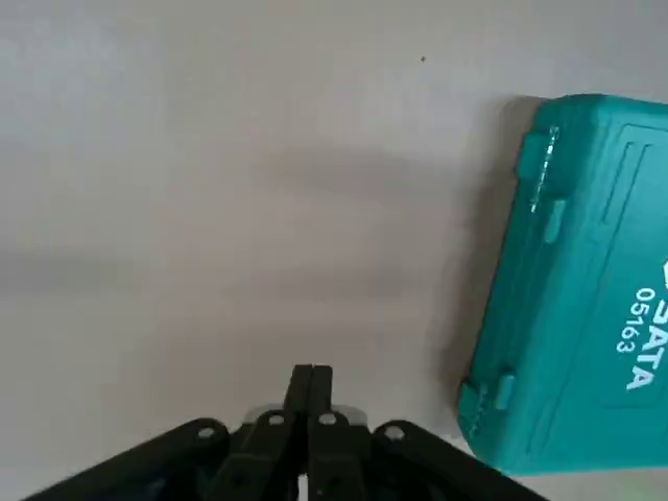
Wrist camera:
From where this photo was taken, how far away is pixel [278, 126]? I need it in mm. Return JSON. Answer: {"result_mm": 295}
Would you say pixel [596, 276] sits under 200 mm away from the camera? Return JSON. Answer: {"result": false}
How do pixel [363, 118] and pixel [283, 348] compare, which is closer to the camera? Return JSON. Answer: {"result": "pixel [363, 118]"}
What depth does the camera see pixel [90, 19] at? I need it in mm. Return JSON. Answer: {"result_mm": 250}
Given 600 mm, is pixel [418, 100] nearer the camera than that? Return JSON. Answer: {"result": true}
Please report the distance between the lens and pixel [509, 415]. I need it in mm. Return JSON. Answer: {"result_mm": 357}
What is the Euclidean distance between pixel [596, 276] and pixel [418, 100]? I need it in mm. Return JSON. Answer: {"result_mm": 198}
